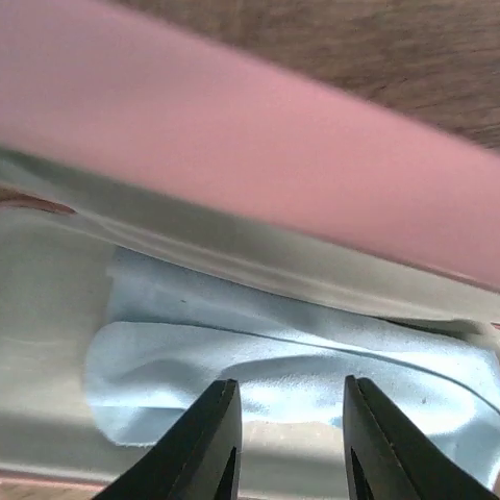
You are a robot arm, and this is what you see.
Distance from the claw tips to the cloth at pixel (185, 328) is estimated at 3.9 cm.
